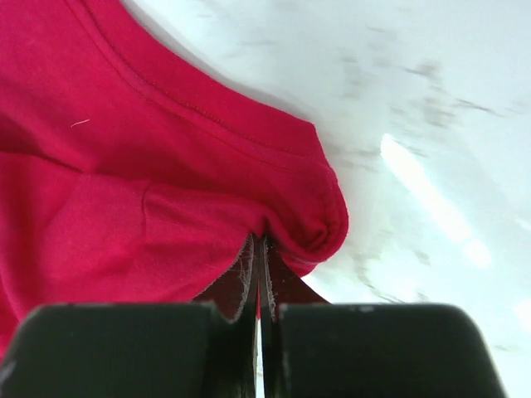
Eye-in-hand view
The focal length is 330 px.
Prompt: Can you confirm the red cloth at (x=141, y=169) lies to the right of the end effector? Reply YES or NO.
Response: NO

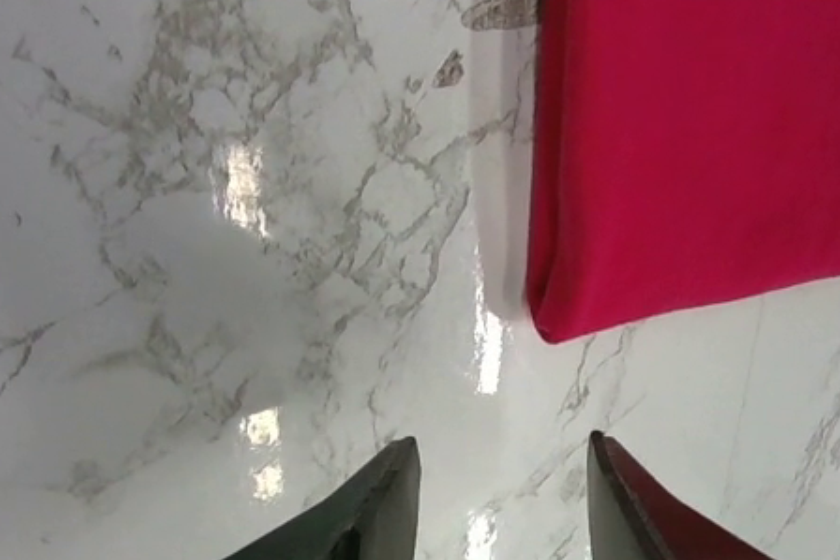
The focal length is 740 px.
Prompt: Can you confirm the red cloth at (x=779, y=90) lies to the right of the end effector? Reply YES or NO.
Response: YES

